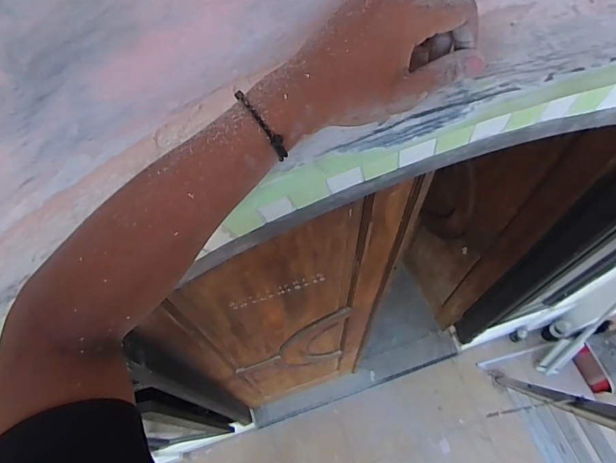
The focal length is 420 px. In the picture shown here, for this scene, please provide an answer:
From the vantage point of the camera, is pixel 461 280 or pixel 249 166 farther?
pixel 461 280

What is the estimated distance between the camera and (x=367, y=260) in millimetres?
1068

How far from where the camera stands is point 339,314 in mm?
1451

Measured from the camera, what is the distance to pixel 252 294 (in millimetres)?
1017

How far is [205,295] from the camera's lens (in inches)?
36.28

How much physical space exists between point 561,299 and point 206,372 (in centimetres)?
203.8

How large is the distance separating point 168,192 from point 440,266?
8.154 feet

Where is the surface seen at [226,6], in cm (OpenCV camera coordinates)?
(-5.7, -15.7, 29.3)

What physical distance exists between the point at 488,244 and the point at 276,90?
1.873 metres

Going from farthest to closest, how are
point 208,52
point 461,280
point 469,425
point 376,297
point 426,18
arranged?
point 469,425
point 461,280
point 376,297
point 208,52
point 426,18

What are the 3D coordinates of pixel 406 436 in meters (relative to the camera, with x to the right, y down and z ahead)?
(0.585, 1.214, 2.487)

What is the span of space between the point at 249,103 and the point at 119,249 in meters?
0.132

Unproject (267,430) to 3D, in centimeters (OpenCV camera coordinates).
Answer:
(-23.4, 116.4, 245.1)

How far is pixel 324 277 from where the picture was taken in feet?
3.527

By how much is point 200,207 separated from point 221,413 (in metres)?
1.837

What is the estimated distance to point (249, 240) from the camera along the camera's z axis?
0.588 metres

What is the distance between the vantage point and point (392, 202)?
838 millimetres

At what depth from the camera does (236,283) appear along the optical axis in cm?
93.9

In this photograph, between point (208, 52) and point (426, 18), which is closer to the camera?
point (426, 18)

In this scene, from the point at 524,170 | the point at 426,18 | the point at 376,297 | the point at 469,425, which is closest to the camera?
the point at 426,18

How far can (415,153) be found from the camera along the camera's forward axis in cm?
53.2

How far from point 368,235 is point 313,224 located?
177 millimetres

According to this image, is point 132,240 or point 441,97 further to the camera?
point 441,97
